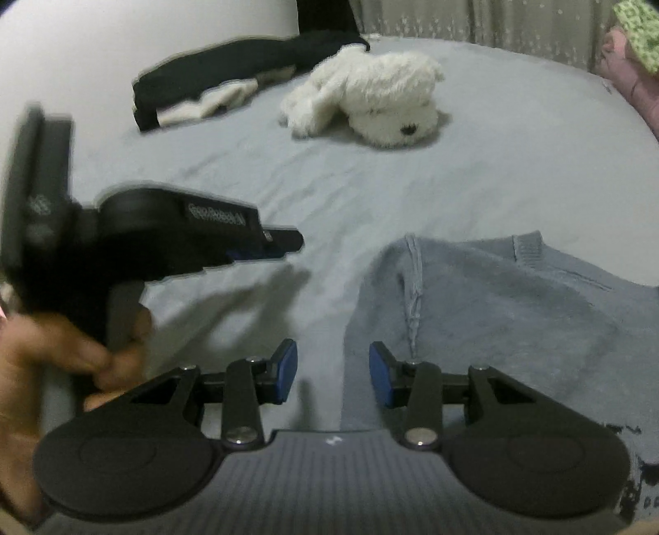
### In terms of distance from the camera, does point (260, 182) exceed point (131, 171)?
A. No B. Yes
A

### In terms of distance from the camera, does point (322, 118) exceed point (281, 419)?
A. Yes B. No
A

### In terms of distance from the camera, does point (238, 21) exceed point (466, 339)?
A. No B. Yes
B

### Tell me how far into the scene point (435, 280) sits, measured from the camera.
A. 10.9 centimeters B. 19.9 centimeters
B

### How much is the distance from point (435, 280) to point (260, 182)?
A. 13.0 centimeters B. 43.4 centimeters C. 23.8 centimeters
C

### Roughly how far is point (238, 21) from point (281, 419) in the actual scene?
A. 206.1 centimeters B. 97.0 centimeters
A

